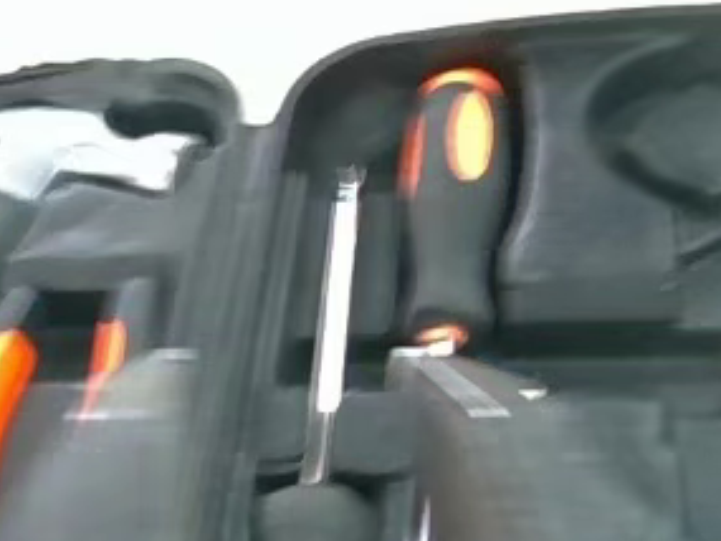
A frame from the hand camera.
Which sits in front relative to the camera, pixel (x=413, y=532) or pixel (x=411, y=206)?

Pixel (x=413, y=532)

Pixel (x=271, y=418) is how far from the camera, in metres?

0.213 meters

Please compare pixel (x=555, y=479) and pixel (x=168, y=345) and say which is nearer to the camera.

Pixel (x=555, y=479)

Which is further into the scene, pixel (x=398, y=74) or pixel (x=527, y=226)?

Pixel (x=398, y=74)

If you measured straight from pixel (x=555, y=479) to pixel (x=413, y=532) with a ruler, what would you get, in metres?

0.106 meters

